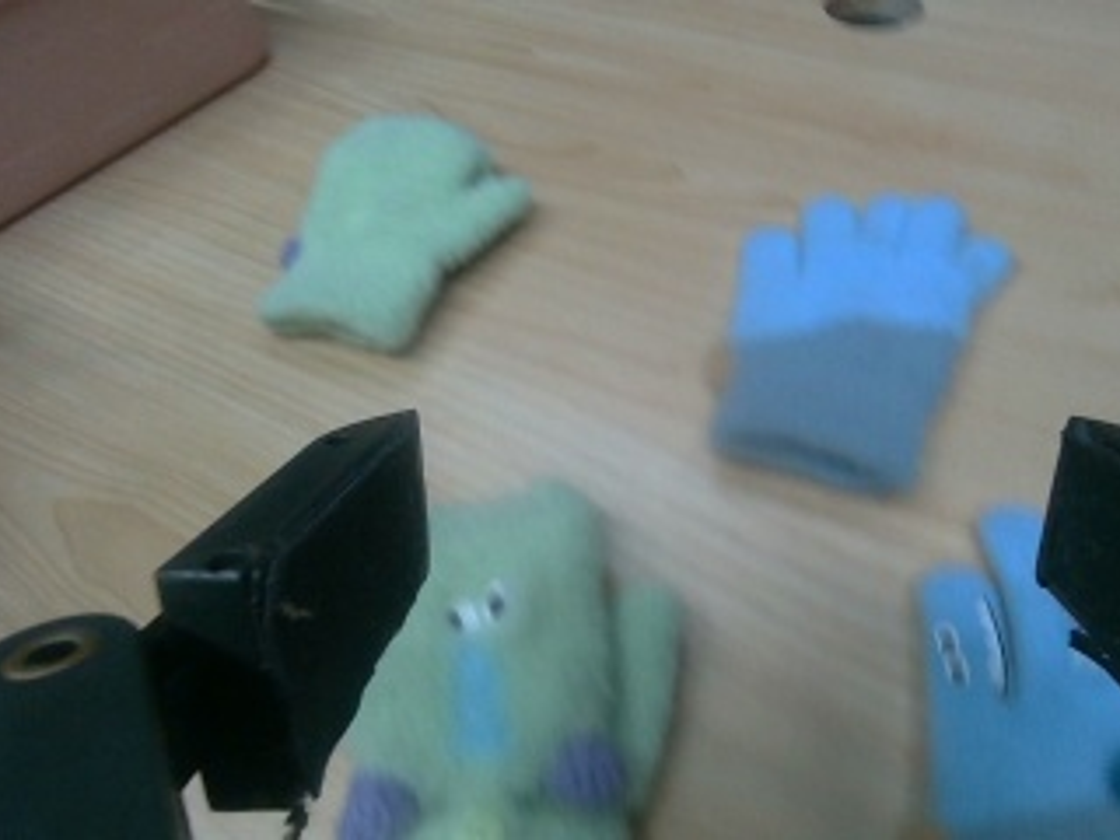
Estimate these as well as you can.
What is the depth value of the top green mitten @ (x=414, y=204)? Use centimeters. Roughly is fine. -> ~27 cm.
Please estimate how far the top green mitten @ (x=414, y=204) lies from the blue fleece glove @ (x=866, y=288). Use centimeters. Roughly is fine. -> ~16 cm.
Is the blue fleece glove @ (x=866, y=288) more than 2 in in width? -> Yes.
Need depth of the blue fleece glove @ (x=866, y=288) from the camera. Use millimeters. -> ~248 mm.
